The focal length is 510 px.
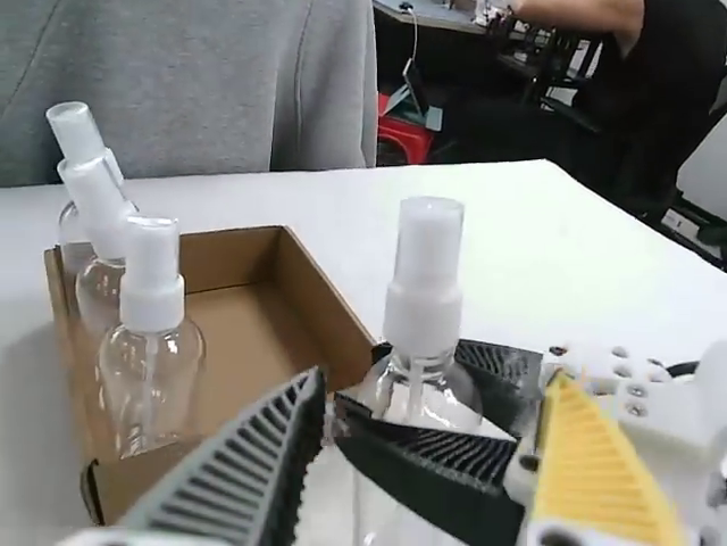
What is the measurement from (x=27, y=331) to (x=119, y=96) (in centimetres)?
23.1

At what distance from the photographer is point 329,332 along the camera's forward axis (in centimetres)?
33.5

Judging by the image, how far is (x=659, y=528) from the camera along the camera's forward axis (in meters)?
0.075

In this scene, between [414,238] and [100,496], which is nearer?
[414,238]

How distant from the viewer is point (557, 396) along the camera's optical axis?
0.377ft

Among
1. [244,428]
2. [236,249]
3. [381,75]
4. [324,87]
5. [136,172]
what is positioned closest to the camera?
[244,428]

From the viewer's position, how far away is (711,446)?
0.371 feet

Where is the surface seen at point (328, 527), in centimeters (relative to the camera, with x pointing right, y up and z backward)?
(-1.8, -12.7, -25.9)

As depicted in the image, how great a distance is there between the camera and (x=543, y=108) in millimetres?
1814

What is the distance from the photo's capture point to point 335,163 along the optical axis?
2.069ft

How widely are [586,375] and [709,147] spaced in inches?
114.33

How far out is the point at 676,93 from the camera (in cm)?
146.4

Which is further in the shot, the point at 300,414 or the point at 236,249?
the point at 236,249

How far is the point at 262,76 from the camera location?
0.507m

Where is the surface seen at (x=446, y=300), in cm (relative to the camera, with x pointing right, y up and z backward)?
(2.3, -0.8, -14.4)

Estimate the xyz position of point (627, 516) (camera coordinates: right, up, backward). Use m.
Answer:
(0.039, -0.036, -0.077)

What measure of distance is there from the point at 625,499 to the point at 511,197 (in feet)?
1.960

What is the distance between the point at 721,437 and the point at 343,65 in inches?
21.49

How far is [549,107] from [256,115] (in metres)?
1.577

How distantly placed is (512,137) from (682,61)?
55.8cm

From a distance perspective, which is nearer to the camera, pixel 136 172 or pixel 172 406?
pixel 172 406

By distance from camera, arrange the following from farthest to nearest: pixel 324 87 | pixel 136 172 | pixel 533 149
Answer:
1. pixel 533 149
2. pixel 324 87
3. pixel 136 172

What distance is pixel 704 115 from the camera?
149.6 centimetres
